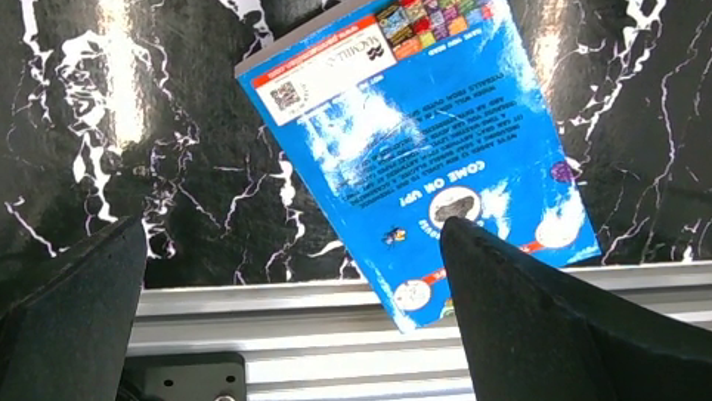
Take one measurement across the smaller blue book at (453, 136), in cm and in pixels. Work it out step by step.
Actual span ≈ 12.8 cm
Edges: (324, 213), (538, 87)
Span in the image = √((538 − 324)² + (213 − 87)²) = 248 px
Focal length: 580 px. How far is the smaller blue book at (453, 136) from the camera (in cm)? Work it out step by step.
Depth = focal length × actual span ÷ span in the image = 580 × 12.8 ÷ 248 = 29.9 cm
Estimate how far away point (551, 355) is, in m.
0.088
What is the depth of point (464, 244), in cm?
13.4
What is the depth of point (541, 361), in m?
0.091
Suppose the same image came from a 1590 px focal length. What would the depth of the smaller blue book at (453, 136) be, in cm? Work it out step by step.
Depth = focal length × actual span ÷ span in the image = 1590 × 12.8 ÷ 248 = 82.1 cm
